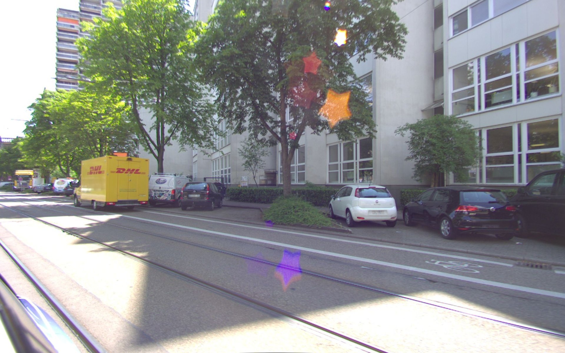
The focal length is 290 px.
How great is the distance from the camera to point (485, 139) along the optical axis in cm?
1520

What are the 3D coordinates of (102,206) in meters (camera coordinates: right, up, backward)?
(-8.75, -1.50, -14.64)

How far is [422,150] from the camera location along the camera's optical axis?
14.8m

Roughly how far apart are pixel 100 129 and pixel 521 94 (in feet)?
104

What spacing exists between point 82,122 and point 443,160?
1211 inches

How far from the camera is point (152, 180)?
17889 millimetres

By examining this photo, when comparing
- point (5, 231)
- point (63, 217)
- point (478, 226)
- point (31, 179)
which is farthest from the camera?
point (31, 179)

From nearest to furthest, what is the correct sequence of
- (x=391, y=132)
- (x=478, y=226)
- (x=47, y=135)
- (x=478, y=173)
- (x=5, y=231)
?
1. (x=478, y=226)
2. (x=5, y=231)
3. (x=478, y=173)
4. (x=391, y=132)
5. (x=47, y=135)

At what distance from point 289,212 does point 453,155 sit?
8.08 meters

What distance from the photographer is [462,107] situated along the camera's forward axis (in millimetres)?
17430

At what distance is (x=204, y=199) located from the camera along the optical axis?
1558 centimetres

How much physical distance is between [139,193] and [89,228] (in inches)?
246

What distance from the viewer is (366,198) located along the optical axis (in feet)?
32.5

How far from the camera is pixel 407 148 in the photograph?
58.7ft

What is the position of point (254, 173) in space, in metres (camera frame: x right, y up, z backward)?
(-2.23, 0.20, -27.55)

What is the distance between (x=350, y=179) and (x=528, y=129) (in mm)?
9442

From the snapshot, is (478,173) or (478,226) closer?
(478,226)

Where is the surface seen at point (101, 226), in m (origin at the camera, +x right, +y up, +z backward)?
(-6.10, -1.72, -10.12)

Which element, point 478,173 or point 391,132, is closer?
point 478,173

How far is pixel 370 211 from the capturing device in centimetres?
970

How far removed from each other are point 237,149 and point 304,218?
705 inches

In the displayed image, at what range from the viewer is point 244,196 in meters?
22.5

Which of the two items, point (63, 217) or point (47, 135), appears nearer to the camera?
point (63, 217)
